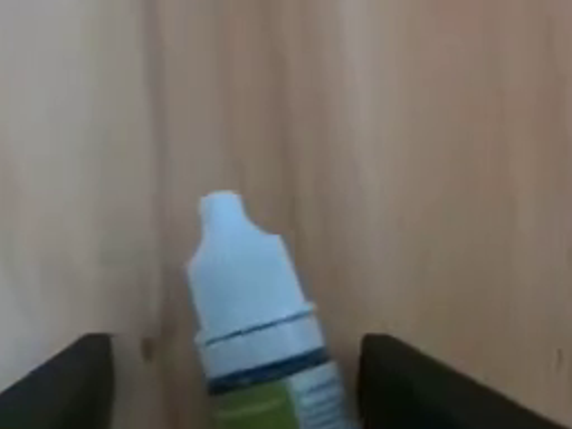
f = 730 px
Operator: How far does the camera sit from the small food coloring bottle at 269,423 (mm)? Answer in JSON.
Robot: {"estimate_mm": 94}
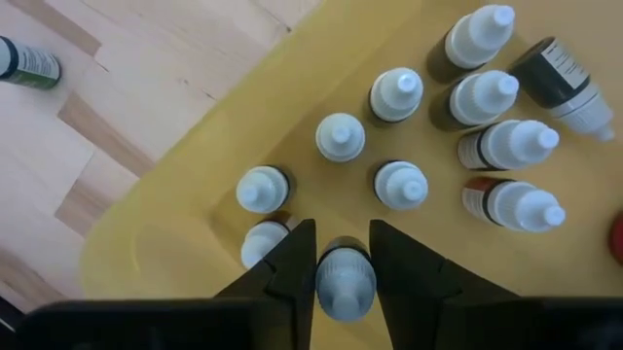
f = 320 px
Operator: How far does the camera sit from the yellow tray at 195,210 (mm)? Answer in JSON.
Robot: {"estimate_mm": 156}
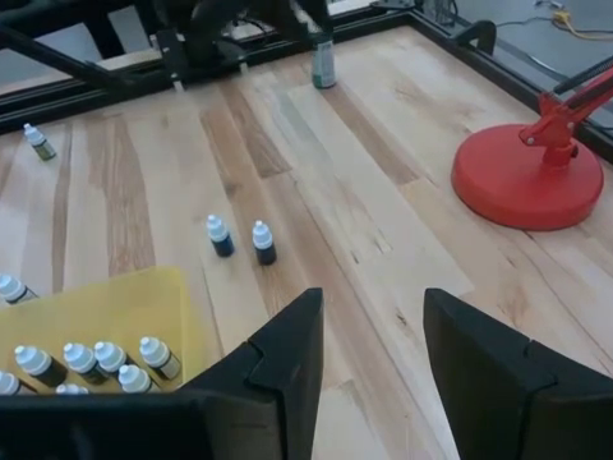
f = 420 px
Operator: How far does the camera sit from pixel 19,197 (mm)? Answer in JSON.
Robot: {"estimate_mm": 532}
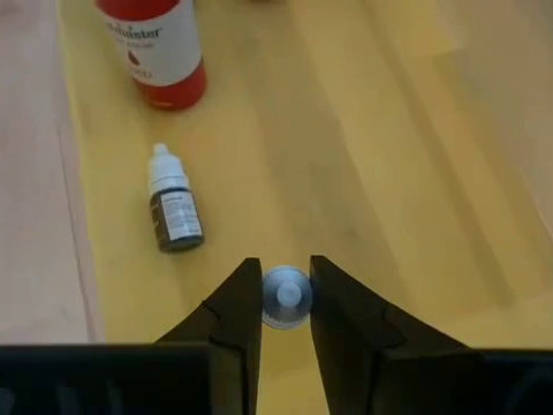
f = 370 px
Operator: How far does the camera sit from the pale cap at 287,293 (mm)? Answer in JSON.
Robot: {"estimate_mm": 90}
